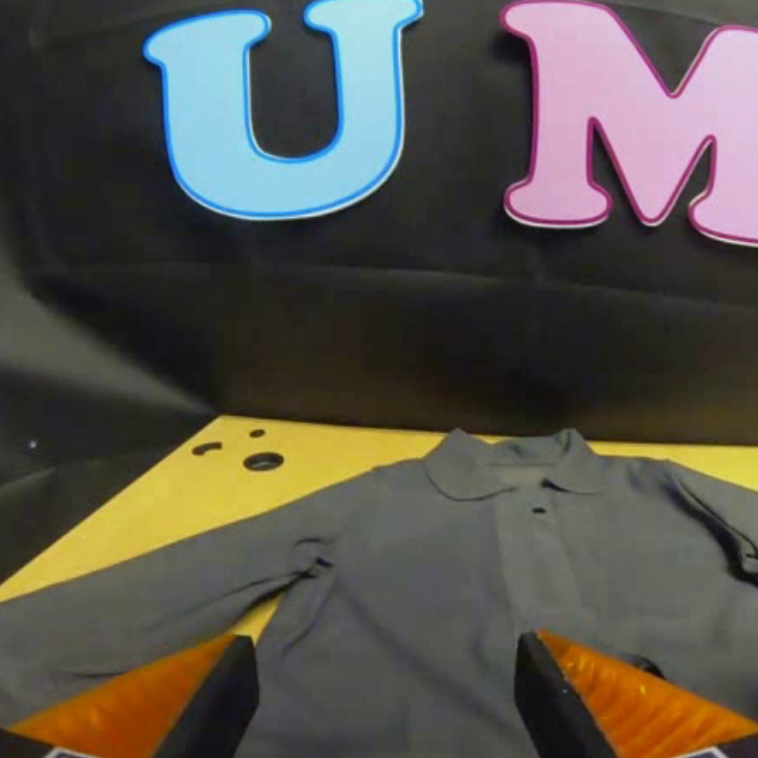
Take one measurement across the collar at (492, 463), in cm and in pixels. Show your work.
Actual span ≈ 21.2 cm
Edges: (425, 465), (602, 462)
Span in pixels = √((602 − 425)² + (465 − 462)²) = 177 px
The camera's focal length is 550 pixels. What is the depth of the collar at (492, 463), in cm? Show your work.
Distance from the camera = focal length × actual span / span in pixels = 550 × 21.2 / 177 = 65.9 cm
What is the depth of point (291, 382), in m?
0.750
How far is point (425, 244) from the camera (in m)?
0.593
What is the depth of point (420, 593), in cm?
41.3
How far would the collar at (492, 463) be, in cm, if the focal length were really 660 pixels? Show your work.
Distance from the camera = focal length × actual span / span in pixels = 660 × 21.2 / 177 = 79.1 cm
